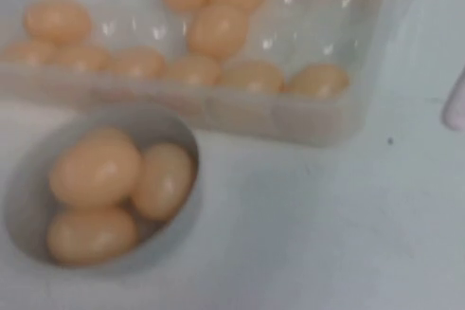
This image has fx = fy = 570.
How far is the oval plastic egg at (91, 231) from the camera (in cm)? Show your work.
Actual size ~ 3.1 cm
Edge pixels: (89, 209), (94, 263)
Apparent size = sqrt((94 - 89)**2 + (263 - 209)**2) = 54 px
Depth = focal length * actual size / apparent size = 570 * 3.1 / 54 = 32.7 cm
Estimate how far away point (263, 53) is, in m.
0.466
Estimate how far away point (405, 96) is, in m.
0.418
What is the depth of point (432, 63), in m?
0.435
